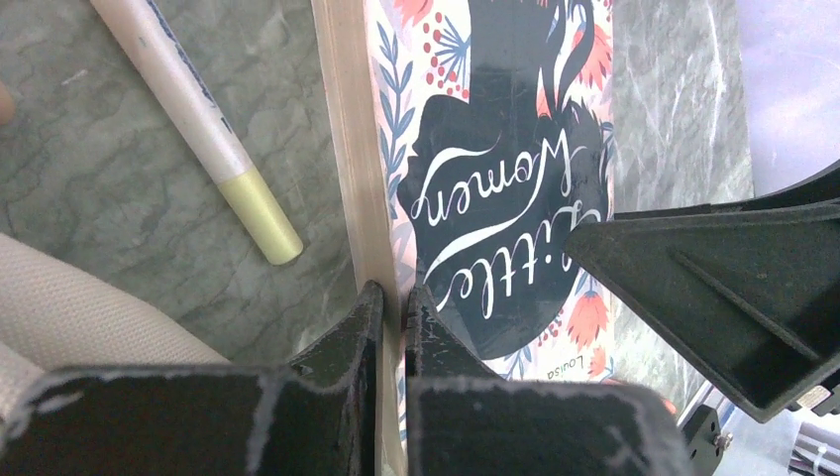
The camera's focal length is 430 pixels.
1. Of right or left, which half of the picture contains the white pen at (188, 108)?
left
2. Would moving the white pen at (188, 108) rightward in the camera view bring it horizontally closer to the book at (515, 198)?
yes
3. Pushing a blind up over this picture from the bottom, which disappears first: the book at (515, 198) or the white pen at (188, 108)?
the book
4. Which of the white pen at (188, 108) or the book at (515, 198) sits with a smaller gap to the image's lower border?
the book
